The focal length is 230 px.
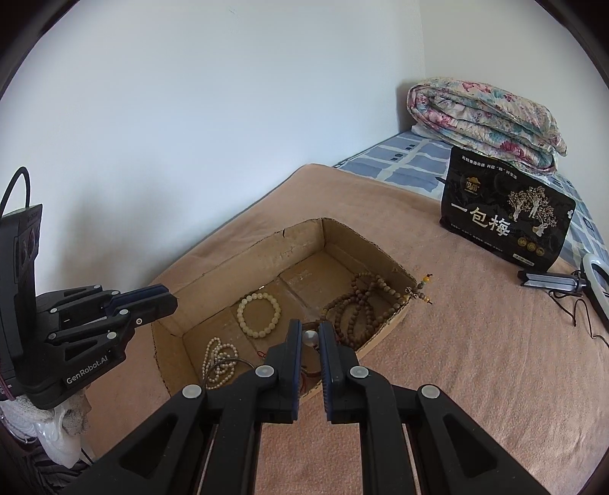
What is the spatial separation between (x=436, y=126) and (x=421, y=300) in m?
0.888

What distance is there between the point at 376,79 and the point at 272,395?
937 millimetres

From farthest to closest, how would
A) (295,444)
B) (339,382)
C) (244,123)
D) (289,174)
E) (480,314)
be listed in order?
(289,174)
(244,123)
(480,314)
(295,444)
(339,382)

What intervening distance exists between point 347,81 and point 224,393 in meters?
0.764

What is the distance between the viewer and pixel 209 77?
0.285 metres

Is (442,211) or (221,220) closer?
(442,211)

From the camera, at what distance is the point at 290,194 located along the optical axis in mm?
492

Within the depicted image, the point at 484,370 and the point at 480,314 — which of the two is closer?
the point at 484,370

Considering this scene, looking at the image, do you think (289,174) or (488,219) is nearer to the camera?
(488,219)

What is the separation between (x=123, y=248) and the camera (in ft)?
1.018

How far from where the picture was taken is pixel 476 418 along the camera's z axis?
0.156 m

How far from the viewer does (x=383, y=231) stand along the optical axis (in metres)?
0.379

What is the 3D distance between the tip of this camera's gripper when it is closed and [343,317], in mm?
146

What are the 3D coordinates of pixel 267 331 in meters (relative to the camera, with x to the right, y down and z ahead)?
(-0.045, 0.078, 0.264)

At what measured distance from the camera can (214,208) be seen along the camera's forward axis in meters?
0.431

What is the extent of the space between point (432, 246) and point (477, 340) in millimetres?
173

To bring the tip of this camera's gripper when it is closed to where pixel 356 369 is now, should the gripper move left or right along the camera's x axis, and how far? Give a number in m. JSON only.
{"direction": "right", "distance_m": 0.017}

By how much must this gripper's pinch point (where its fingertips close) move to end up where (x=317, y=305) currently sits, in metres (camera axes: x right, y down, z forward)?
(0.012, 0.014, 0.154)

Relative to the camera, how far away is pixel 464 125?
67.2cm

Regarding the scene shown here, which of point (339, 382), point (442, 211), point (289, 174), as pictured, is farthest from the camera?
point (289, 174)

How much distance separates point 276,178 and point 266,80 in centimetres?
23.3

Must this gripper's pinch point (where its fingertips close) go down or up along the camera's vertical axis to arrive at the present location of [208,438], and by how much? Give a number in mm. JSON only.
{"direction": "down", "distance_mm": 20}

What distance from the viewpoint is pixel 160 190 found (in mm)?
329

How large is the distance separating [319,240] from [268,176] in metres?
0.251

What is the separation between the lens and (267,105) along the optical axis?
0.403 m

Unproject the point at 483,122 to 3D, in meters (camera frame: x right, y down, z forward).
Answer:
(0.721, -0.578, 0.608)

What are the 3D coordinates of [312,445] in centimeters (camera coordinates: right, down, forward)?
(0.6, 17.2, 17.6)
